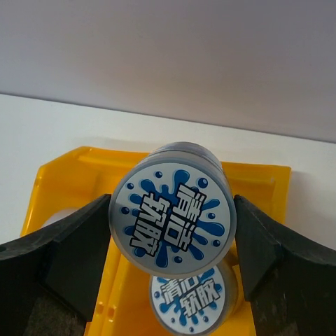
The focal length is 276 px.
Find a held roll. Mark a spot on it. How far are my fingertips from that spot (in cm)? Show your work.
Where the fingertips would meet: at (172, 201), depth ≈ 14.9 cm
Held roll: at (172, 213), depth ≈ 13.1 cm
Ahead = object depth - fingertip depth = 13.1 - 14.9 = -1.8 cm
Right of the fingertips ≈ 0.0 cm
Down from the fingertips ≈ 0.3 cm
Straight-line distance = √(ahead² + right² + down²) = √((-1.8)² + 0.0² + 0.3²) = 1.8 cm
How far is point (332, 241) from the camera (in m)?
0.23
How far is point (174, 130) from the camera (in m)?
0.32
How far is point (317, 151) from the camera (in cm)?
25.9
